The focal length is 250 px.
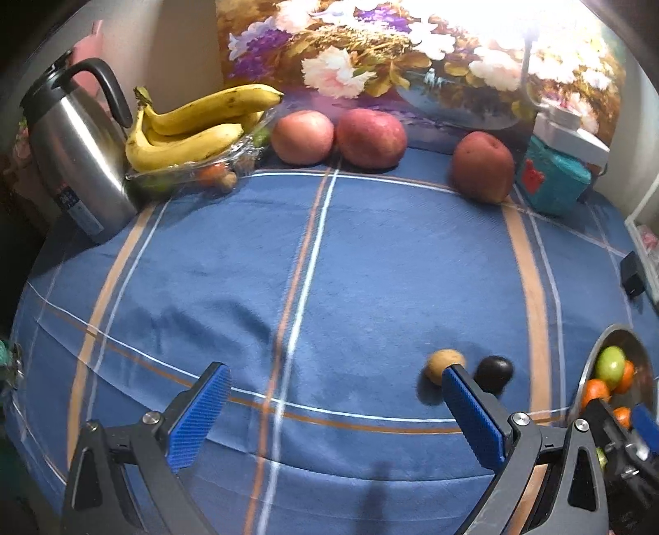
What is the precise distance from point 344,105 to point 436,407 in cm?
33.2

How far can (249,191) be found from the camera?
24.8 centimetres

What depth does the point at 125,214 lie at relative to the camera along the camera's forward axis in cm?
23.9

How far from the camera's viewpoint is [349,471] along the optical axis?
0.432 feet

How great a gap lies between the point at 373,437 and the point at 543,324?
0.572ft

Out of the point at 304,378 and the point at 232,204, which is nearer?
the point at 304,378

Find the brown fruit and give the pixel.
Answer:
(442, 365)

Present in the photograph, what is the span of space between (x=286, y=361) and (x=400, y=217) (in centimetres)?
16.0

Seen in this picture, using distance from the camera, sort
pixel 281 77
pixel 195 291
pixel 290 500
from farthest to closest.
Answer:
pixel 281 77
pixel 195 291
pixel 290 500

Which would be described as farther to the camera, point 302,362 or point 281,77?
point 281,77

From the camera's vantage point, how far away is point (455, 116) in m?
0.234

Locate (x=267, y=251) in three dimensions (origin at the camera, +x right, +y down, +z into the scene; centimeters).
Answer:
(-5.7, -3.3, 21.1)

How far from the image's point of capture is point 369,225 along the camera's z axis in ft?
0.719

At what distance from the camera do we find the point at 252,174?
10.31 inches

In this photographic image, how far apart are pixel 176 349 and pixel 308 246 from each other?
0.464ft

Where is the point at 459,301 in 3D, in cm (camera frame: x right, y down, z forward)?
(9.9, 1.0, 18.1)

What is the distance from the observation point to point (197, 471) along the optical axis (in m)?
0.128

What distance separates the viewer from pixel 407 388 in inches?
6.15

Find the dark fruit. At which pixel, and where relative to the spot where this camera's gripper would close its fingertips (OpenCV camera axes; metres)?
[494, 368], offset (0.108, 0.018, 0.009)
